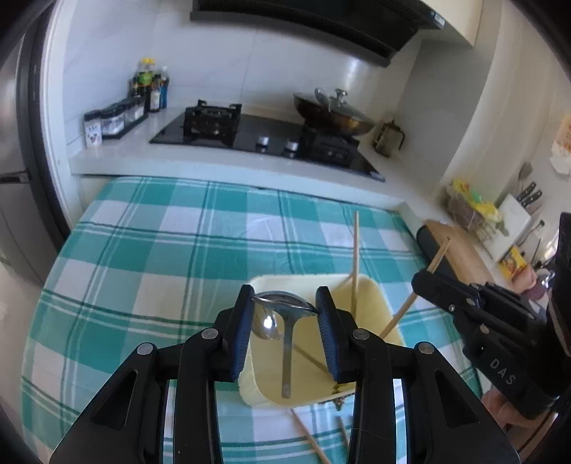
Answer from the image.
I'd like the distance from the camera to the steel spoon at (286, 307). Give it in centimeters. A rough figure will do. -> 11 centimetres
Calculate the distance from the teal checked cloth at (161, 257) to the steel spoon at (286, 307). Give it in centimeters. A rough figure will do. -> 30 centimetres
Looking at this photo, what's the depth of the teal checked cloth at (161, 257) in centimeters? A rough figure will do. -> 33 centimetres
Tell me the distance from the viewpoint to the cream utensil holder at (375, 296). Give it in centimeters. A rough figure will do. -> 24 centimetres
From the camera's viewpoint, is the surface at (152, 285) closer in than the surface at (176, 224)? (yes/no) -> Yes
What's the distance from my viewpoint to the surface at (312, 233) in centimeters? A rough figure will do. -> 47 centimetres
